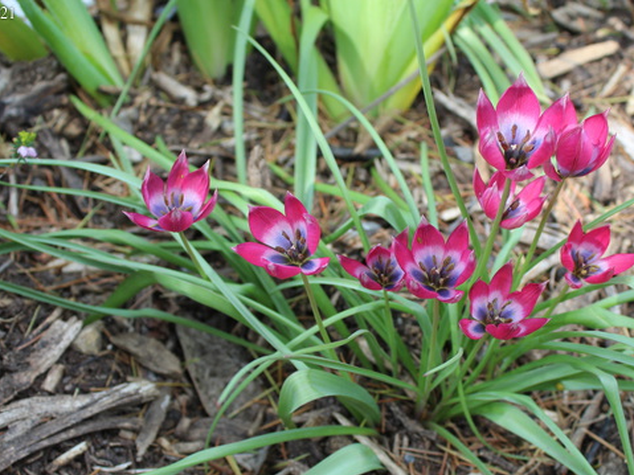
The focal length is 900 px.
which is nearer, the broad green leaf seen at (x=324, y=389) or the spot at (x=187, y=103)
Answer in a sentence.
Of the broad green leaf seen at (x=324, y=389) and the spot at (x=187, y=103), nearest the camera position is the broad green leaf seen at (x=324, y=389).
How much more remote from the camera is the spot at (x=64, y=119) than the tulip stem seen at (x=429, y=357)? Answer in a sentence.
Depth-wise, the spot at (x=64, y=119) exceeds the tulip stem seen at (x=429, y=357) by 207 millimeters.
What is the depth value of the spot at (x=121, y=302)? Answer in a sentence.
The z-distance from the camera to the spot at (x=121, y=302) is 584 millimeters.
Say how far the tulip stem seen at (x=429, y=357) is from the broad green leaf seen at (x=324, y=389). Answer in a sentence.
A straight line from the tulip stem seen at (x=429, y=357) to the broad green leaf seen at (x=324, y=389) would be 65 millimeters long.
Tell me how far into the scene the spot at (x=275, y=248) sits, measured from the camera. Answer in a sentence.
The distance from the camera to the spot at (x=275, y=248) is 458 millimeters.
